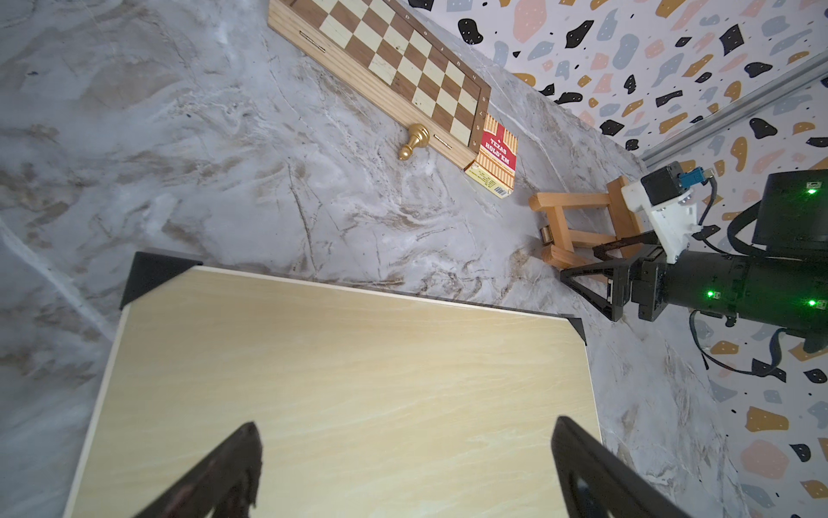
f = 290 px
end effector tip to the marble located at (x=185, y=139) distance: 243mm
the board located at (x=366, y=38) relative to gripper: Left: 42mm, up: 150mm and forward: 293mm
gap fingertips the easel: 335mm
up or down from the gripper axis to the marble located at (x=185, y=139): Up
